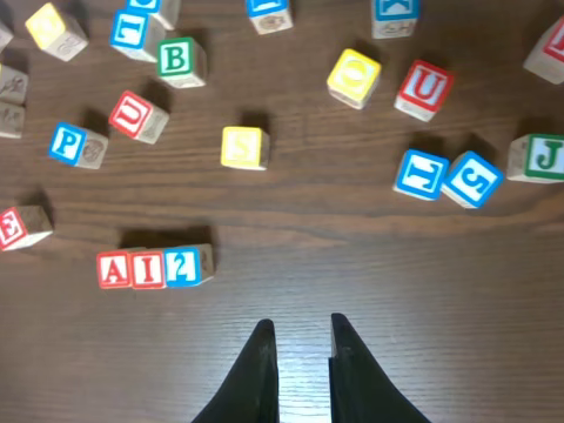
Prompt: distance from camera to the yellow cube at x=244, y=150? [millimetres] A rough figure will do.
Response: 294

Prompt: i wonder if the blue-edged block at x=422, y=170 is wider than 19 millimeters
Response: Yes.

